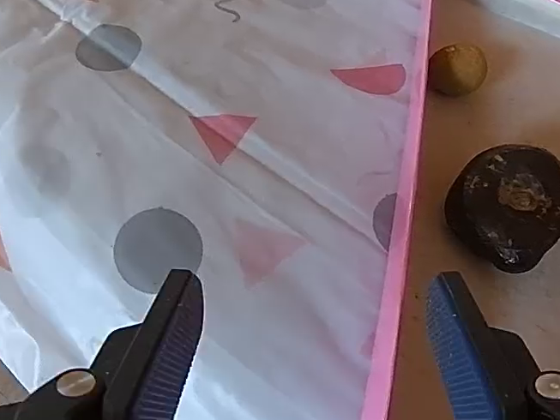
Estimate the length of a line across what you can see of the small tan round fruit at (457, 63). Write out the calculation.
True size ~ 2.4 cm
Opposite edges: (457, 44), (457, 96)
Apparent size = 96 - 44 = 52 px
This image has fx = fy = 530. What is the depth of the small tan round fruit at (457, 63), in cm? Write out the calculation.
Distance = focal length * true size / apparent size = 530 * 2.4 / 52 = 24.5 cm
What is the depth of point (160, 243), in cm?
17.3
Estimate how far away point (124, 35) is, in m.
0.23
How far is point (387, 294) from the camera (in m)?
0.16
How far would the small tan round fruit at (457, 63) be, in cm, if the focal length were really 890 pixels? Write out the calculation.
Distance = focal length * true size / apparent size = 890 * 2.4 / 52 = 41.1 cm
